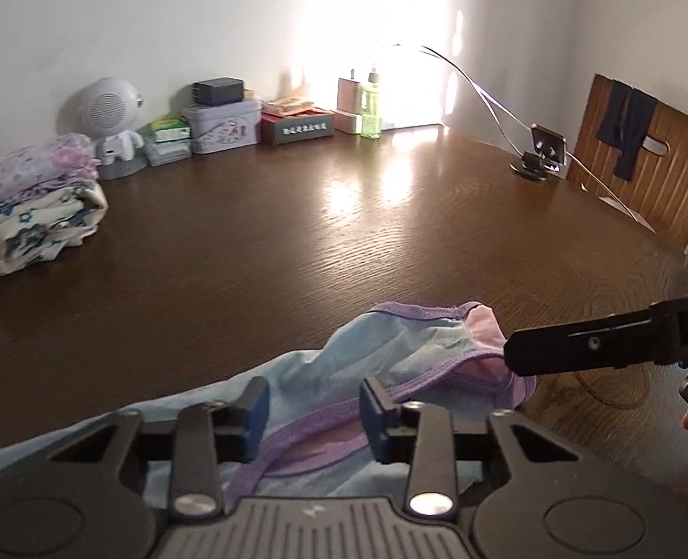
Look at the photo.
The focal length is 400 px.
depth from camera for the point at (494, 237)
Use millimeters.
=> 378 mm.
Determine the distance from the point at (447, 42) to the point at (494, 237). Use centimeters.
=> 60.7 cm.
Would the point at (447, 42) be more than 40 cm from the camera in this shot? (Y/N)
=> Y.
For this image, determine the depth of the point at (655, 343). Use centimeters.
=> 12.0 cm.
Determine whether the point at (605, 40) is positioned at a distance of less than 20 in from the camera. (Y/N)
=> N.
